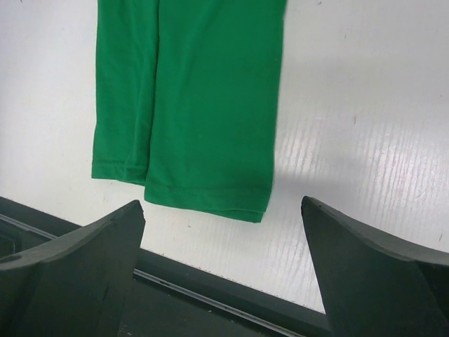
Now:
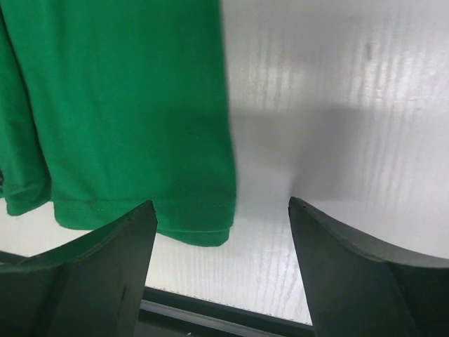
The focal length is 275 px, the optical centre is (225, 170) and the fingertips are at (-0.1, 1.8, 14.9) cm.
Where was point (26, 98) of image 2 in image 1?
[151, 114]
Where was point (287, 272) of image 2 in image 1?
[294, 258]
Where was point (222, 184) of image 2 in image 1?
[263, 183]
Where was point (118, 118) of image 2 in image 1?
[203, 136]
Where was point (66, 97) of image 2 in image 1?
[175, 120]
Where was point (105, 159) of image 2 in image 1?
[188, 159]
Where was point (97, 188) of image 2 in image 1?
[177, 178]
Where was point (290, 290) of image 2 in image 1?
[294, 274]
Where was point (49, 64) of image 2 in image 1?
[170, 102]
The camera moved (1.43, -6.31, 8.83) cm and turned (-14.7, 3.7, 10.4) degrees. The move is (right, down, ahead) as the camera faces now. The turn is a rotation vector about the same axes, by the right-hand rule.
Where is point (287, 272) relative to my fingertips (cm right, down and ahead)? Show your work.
Match in image 1: (294, 258)
Lens distortion: small
Without the rotation = (294, 258) rotated by (14.7, -3.7, -10.4) degrees = (281, 173)
Parallax in y = 173 - 272 = -99 px
Pixels from centre = 173 - 170 = 3 px
Depth = (focal length * move down - pixels from centre * move ahead) / parallax = (275 * (-6.31) - 3 * 8.83) / (-99) = (-1735.25 - 26.49) / (-99) = -1761.74 / (-99) = 17.8 cm
Right of the camera = (x - centre x) * depth / focal length = (287 - 225) * 17.8 / 275 = 4.0 cm
Down from the camera = (y - centre y) * depth / focal length = (272 - 170) * 17.8 / 275 = 6.6 cm
Offset = (right, down, depth) - fingertips = (4.0, 6.6, 17.8) - (-0.1, 1.8, 14.9) = (4.1, 4.8, 2.9) cm
If I closed now, would that point be between the fingertips? no
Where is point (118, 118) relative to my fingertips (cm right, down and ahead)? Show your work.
Match in image 1: (203, 136)
Lens distortion: small
Without the rotation = (203, 136) rotated by (14.7, -3.7, -10.4) degrees = (170, 67)
Parallax in x = 170 - 118 = 52 px
Pixels from centre = 170 - 225 = -55 px
Depth = (focal length * move right - pixels from centre * move ahead) / parallax = (275 * 1.43 - (-55) * 8.83) / 52 = (393.25 - (-485.65)) / 52 = 878.9 / 52 = 16.9 cm
Right of the camera = (x - centre x) * depth / focal length = (118 - 225) * 16.9 / 275 = -6.6 cm
Down from the camera = (y - centre y) * depth / focal length = (118 - 170) * 16.9 / 275 = -3.2 cm
Offset = (right, down, depth) - fingertips = (-6.6, -3.2, 16.9) - (-0.1, 1.8, 14.9) = (-6.5, -5.0, 2.0) cm
If I closed now, would that point be between the fingertips? no
